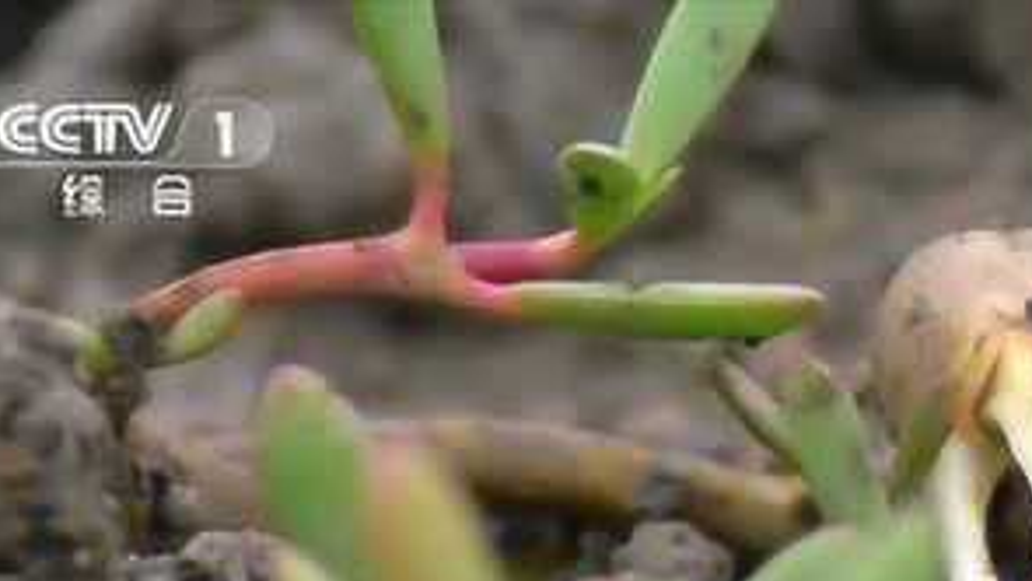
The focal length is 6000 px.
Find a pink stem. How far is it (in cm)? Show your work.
Pixel: (383, 267)
Opposite edges: (138, 299), (592, 246)
Span in the image = √((592 − 138)² + (299 − 246)²) = 457 px
Real span ≈ 2.7 cm
Distance = focal length × real span / span in the image = 6000 × 2.7 / 457 = 35.4 cm
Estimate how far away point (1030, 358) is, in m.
0.360
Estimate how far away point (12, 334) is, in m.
0.317
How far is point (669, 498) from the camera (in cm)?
40.3
